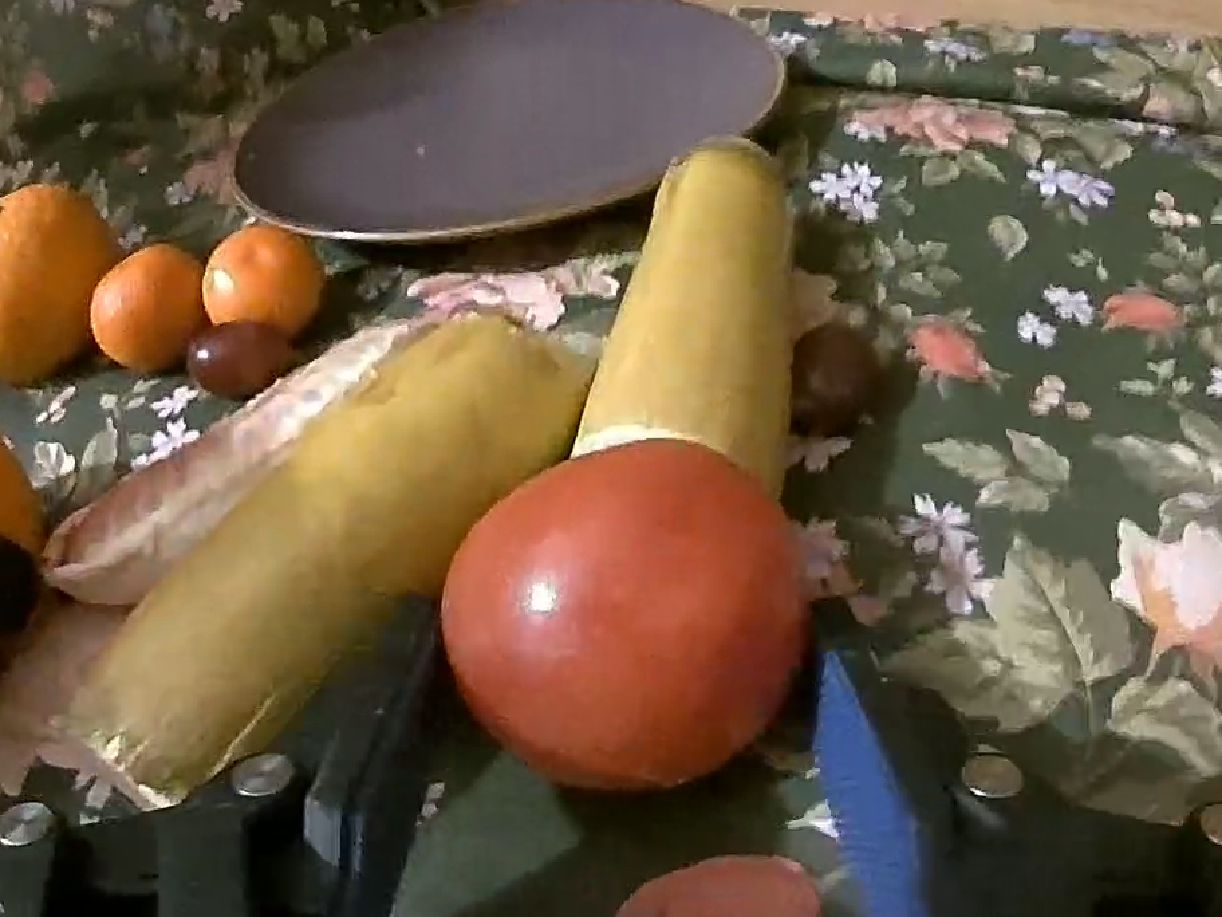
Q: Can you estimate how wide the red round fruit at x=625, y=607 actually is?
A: ~0.045 meters
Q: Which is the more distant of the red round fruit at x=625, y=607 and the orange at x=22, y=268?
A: The orange
